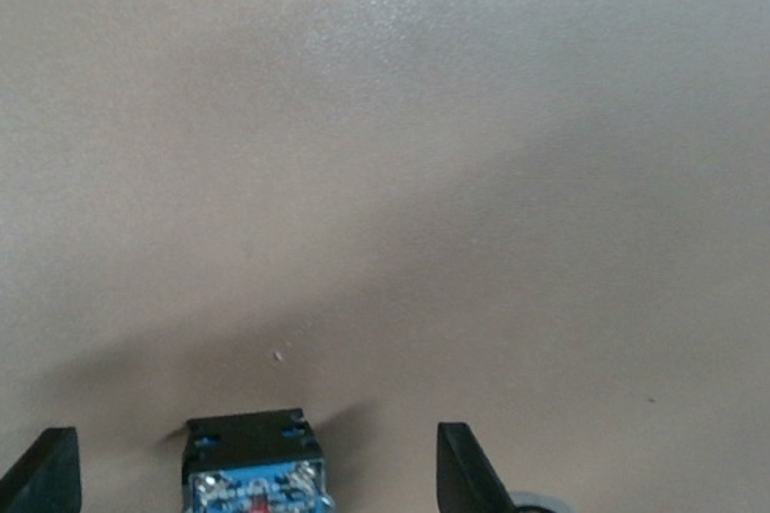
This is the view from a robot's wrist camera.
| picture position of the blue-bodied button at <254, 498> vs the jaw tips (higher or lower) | lower |
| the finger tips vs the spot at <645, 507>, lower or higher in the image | higher |
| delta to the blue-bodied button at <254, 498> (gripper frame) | left 0.001 metres, then down 0.007 metres, then back 0.017 metres |
